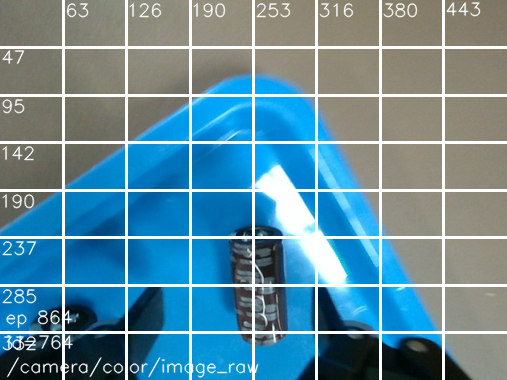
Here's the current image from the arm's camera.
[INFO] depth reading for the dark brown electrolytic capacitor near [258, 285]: 153 millimetres
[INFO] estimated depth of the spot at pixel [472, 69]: 182 millimetres
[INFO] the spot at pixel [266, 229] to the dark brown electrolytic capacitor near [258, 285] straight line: 29 millimetres
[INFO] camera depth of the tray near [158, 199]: 163 millimetres
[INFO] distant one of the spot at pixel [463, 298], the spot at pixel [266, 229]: The spot at pixel [463, 298]
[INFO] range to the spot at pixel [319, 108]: 171 millimetres
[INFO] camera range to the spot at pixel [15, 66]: 142 millimetres
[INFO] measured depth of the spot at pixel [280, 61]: 162 millimetres
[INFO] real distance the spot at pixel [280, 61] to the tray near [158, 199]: 98 millimetres
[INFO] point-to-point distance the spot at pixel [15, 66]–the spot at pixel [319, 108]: 151 millimetres
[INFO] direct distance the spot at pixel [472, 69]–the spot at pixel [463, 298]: 157 millimetres
